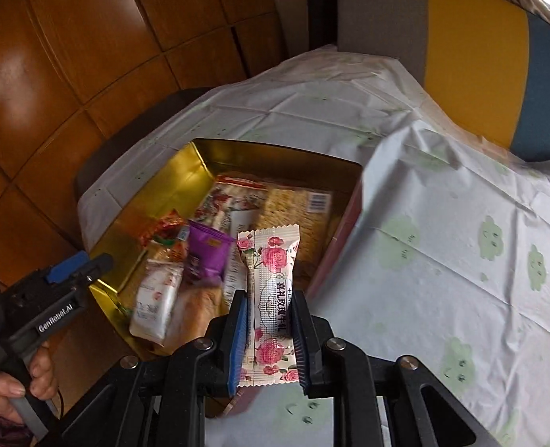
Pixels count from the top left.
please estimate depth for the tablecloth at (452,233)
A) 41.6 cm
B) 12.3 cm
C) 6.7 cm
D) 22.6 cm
D
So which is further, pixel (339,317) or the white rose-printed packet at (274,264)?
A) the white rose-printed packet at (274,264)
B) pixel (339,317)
B
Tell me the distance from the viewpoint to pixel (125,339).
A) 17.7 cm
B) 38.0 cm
A
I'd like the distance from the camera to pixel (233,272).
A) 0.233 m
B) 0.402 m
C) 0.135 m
A
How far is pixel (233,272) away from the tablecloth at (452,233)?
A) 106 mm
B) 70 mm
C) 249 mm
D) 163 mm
C
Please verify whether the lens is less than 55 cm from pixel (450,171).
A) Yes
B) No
A
